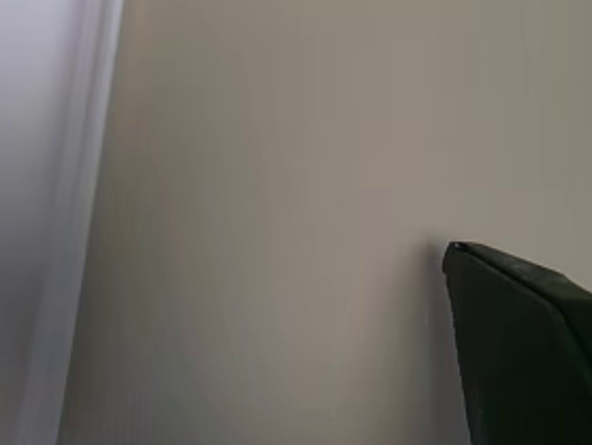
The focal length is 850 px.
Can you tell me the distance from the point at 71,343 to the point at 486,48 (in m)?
0.08

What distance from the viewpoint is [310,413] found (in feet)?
0.39

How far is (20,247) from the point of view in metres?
0.12

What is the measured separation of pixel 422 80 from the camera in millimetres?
132

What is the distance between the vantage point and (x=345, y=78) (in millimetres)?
130

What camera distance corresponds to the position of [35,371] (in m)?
0.11

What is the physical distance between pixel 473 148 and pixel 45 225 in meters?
0.06

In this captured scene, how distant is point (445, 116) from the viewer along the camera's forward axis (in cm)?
13.1

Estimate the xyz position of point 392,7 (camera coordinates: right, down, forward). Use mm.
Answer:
(14, -33, 134)

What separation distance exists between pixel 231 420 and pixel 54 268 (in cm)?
3.2

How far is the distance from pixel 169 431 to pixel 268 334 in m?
0.02

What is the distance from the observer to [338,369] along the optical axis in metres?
0.12

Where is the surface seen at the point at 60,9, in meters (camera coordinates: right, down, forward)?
(-0.036, -0.032, 0.124)

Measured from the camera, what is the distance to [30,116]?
120mm

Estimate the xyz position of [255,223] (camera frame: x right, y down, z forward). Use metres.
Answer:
(-0.006, 0.000, 0.122)

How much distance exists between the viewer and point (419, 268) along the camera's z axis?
12.5 centimetres

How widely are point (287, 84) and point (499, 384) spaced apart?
0.05 m
